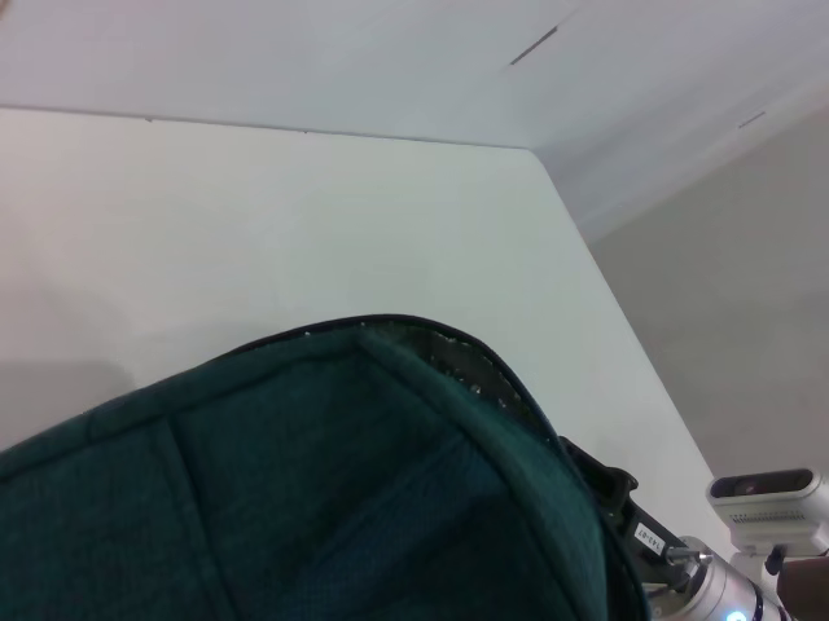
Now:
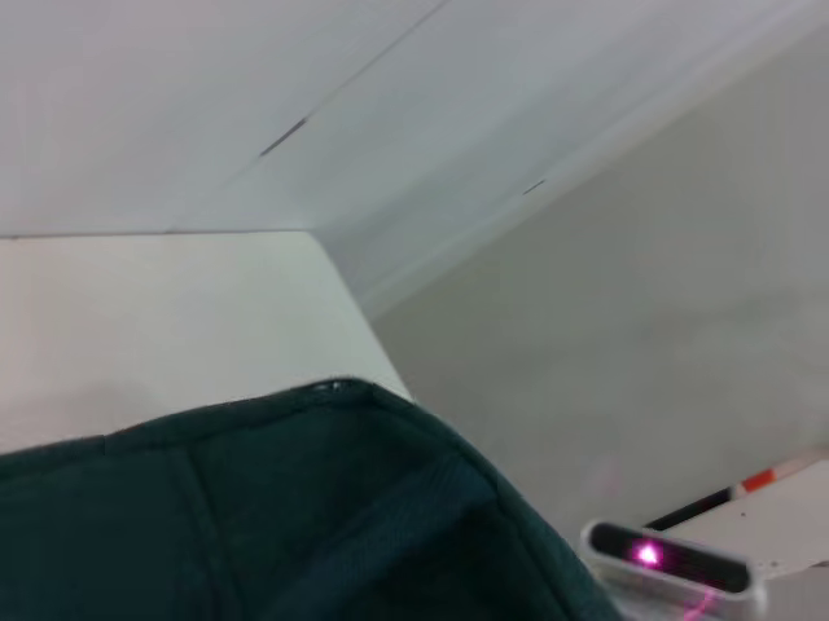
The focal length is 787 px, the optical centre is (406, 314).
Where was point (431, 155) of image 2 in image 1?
[660, 75]
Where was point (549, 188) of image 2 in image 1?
[767, 123]
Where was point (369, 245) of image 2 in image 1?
[579, 172]
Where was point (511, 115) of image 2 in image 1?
[746, 34]
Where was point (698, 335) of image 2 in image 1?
out of view
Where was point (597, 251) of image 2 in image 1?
[813, 194]
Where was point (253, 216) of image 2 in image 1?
[487, 130]
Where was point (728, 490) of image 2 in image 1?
out of view
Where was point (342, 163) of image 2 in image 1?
[577, 78]
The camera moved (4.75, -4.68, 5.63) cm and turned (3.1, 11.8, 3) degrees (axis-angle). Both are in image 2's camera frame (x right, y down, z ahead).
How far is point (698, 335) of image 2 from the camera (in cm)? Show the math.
Match in image 1: out of view, so can't triangulate
Estimated depth ≈ 149.9 cm
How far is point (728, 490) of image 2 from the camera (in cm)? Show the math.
Match in image 1: out of view, so can't triangulate
Estimated depth ≈ 155.3 cm
